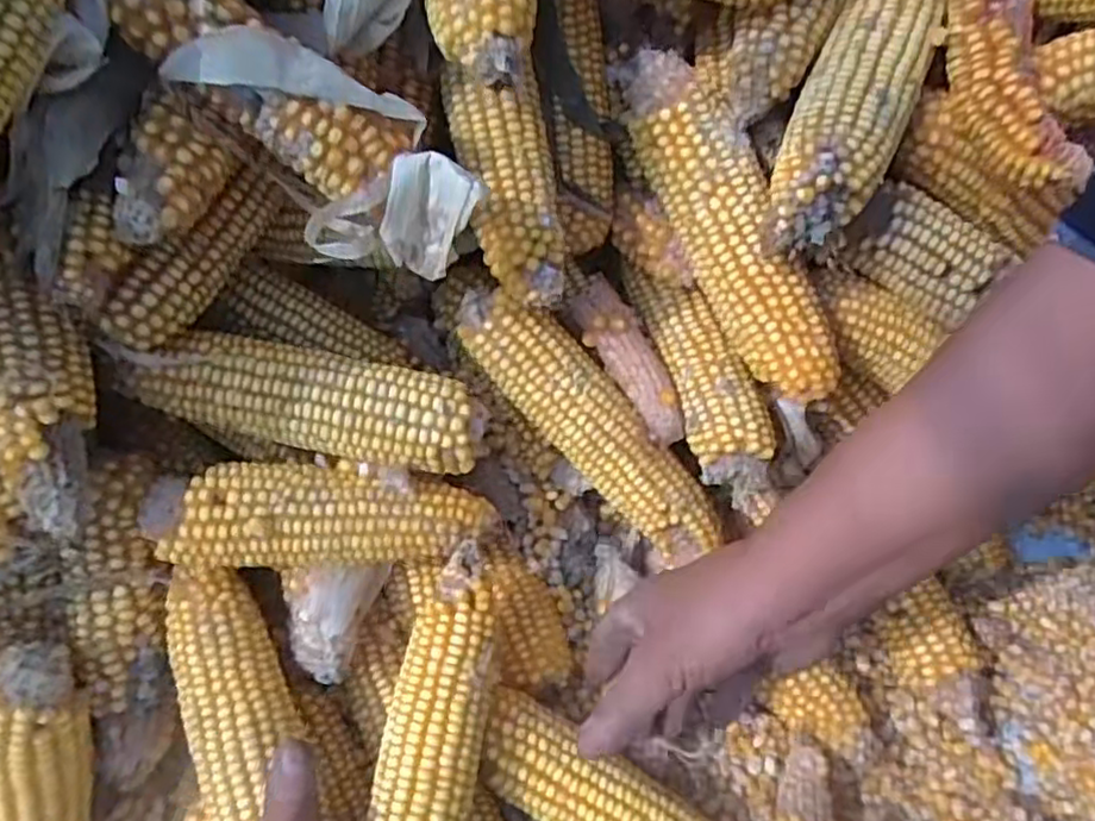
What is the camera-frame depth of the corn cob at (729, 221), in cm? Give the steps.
Edge pixels: (643, 48), (816, 400)
Actual size across the line of sight ≈ 19.9 cm
Size in the image = √((816 − 643)² + (400 − 48)²) = 392 px
Focal length ≈ 790 px
Depth = focal length × actual size / size in the image = 790 × 19.9 / 392 = 40.1 cm
